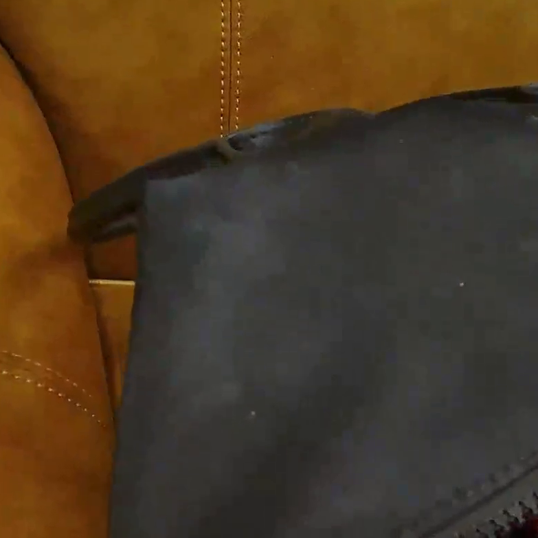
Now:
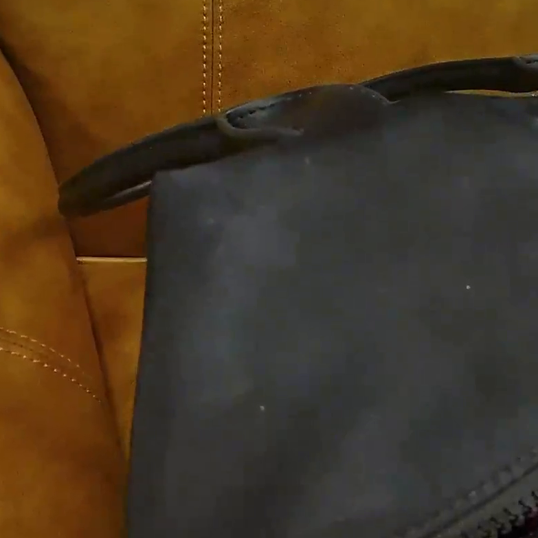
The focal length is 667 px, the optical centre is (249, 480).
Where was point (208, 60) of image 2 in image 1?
[226, 86]
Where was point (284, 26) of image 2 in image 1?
[302, 53]
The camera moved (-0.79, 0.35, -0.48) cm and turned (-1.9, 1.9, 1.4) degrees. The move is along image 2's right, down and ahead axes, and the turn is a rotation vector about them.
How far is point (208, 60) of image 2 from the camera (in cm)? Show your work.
In image 1: (226, 86)
Lens distortion: too large to triangulate
Estimated depth ≈ 42.1 cm
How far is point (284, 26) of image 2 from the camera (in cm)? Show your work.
In image 1: (302, 53)
Lens distortion: too large to triangulate
Estimated depth ≈ 41.9 cm
